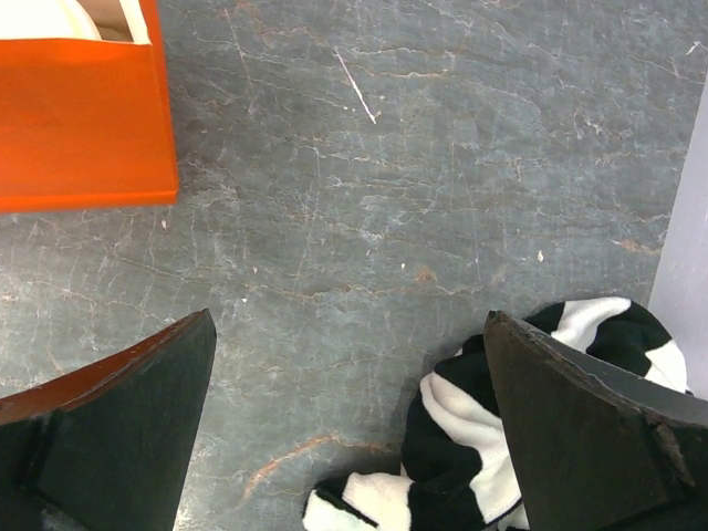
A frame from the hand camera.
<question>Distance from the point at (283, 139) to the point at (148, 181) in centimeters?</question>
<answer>around 14.5 cm</answer>
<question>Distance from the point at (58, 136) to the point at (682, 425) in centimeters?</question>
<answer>around 16.7 cm</answer>
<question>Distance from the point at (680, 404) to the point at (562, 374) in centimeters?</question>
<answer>around 2.1 cm</answer>
